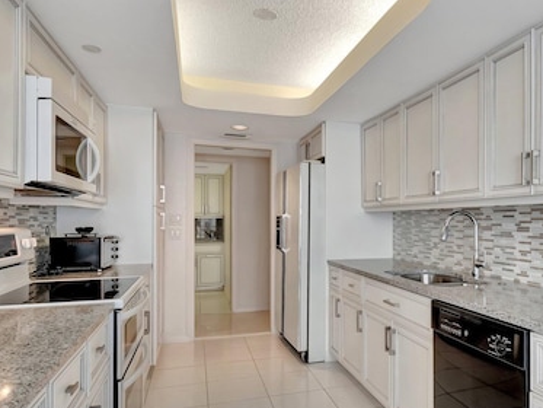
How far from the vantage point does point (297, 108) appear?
345 cm

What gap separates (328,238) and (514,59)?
7.03 ft

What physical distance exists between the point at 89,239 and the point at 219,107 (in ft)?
4.38

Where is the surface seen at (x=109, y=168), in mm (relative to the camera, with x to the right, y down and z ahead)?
(-1207, -264, 3475)

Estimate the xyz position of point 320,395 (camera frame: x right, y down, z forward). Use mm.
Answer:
(363, 1368, 2814)

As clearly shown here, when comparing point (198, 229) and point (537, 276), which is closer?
point (537, 276)

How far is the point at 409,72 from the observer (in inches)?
93.8

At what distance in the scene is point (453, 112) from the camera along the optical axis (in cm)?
234

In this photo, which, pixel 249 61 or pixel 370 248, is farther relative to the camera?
pixel 370 248

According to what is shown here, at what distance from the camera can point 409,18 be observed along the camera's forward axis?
5.91 ft

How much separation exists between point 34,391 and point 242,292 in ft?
15.5

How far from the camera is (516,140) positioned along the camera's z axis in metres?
1.83

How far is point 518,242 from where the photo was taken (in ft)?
6.99

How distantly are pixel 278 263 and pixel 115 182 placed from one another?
173 cm

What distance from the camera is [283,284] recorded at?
415cm

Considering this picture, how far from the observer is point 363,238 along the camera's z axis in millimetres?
3677

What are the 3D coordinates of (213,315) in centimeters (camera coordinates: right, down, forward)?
(-70, 144, 538)

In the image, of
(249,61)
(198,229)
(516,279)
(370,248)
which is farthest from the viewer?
(198,229)

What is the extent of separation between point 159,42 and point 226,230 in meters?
3.96

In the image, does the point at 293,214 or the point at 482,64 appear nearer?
the point at 482,64

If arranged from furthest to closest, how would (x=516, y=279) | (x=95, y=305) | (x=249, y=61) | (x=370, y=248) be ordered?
(x=370, y=248) > (x=249, y=61) > (x=516, y=279) > (x=95, y=305)

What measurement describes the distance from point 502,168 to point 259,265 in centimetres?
414

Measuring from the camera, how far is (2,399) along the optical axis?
0.89 meters
